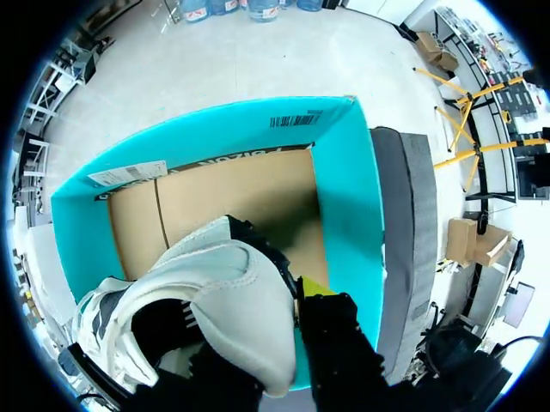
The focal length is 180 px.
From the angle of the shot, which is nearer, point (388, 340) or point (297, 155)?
point (297, 155)

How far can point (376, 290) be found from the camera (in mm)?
133

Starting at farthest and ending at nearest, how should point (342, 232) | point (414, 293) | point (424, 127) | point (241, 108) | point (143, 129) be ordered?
point (414, 293) → point (424, 127) → point (143, 129) → point (342, 232) → point (241, 108)

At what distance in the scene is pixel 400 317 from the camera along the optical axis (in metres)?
0.320

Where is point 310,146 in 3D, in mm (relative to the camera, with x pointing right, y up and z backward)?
(32, 91, -240)

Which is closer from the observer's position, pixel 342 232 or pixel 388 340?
pixel 342 232

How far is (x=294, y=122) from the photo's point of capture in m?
0.145

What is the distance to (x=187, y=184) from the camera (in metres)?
0.242

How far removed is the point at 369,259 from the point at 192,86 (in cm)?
36.5

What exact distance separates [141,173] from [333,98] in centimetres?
23.6

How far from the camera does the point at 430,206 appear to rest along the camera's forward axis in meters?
0.307

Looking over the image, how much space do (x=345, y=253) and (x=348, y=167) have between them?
0.328 feet

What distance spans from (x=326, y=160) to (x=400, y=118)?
0.806 ft

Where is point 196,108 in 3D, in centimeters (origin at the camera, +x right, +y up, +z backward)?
(-15.1, 16.9, -23.4)

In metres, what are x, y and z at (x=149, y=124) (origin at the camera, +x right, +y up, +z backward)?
(-0.249, 0.157, -0.223)

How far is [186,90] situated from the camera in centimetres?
22.8

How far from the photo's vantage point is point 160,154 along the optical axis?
0.142 m

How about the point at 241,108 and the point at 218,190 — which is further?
the point at 218,190

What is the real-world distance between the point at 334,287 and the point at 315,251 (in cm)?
6.5

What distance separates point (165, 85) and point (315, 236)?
39.4 centimetres

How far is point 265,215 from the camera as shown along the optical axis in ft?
0.854

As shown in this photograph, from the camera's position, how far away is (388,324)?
0.316 m

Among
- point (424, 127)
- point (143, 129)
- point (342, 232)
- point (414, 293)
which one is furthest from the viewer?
point (414, 293)
